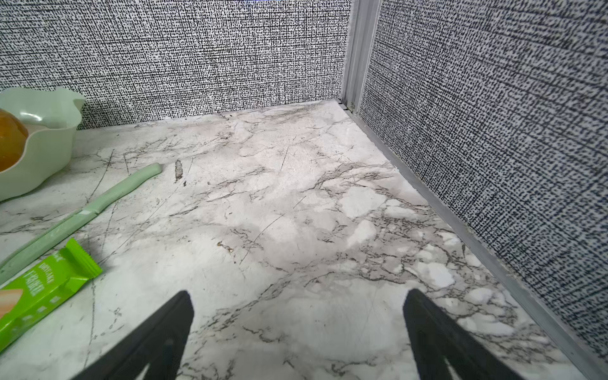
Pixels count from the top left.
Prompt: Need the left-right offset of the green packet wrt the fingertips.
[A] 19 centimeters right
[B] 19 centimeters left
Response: [B] 19 centimeters left

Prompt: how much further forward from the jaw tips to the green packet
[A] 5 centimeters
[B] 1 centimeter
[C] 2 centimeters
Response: [A] 5 centimeters

